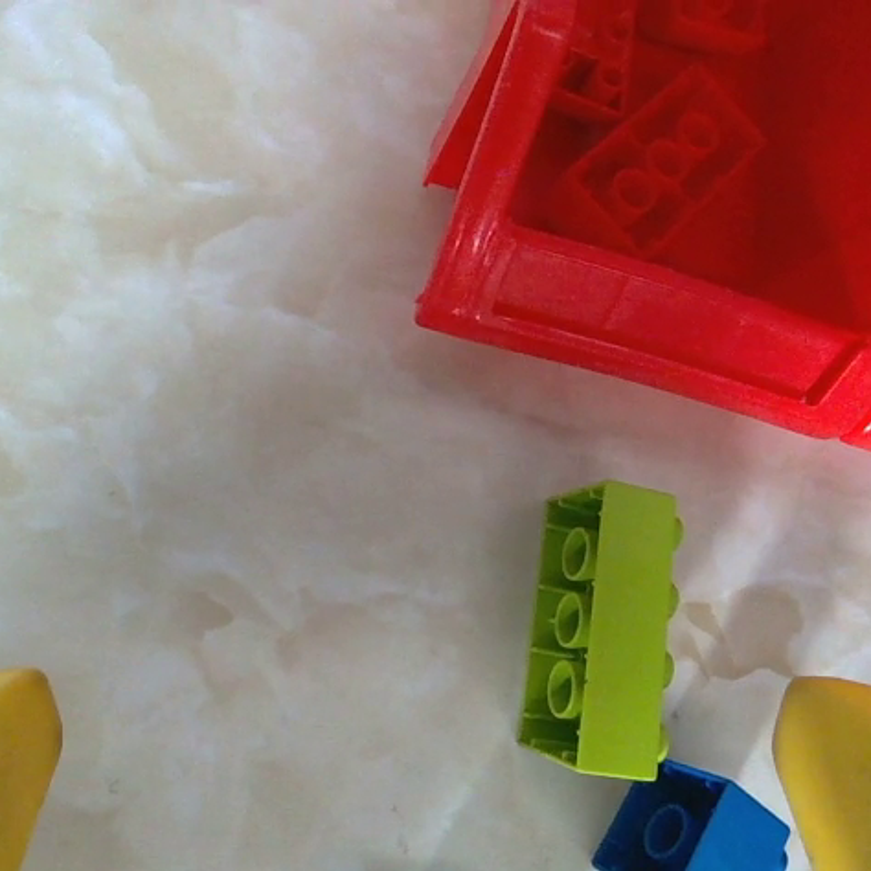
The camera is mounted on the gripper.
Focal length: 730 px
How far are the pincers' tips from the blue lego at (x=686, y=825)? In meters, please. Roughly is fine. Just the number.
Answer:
0.11
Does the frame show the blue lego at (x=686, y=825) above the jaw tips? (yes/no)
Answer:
no
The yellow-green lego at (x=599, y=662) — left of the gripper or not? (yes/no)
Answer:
no
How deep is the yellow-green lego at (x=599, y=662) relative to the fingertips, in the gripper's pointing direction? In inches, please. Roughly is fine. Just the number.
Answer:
2
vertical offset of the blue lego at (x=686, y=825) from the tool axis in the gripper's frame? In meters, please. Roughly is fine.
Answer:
0.08 down
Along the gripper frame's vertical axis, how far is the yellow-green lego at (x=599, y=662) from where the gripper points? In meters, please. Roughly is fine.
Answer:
0.04 down
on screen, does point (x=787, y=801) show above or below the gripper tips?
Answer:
below
